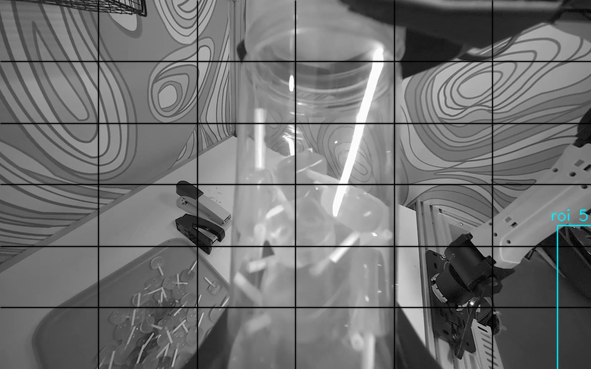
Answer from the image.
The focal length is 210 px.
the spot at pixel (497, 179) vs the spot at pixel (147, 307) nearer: The spot at pixel (147, 307)
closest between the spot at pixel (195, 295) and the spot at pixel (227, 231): The spot at pixel (195, 295)
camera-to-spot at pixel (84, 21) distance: 37.7 cm
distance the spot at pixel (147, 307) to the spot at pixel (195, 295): 7.1 cm
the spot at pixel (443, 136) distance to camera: 59.1 cm
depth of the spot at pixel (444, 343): 38.5 cm
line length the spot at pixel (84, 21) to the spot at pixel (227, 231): 45.8 cm
